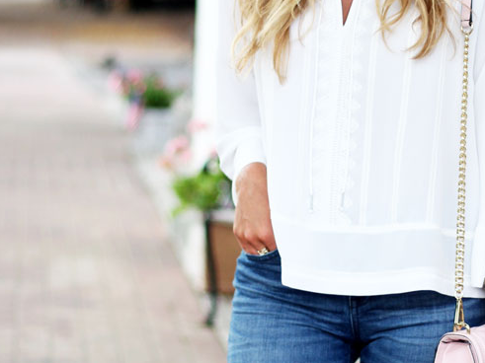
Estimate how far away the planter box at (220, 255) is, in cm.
716.0
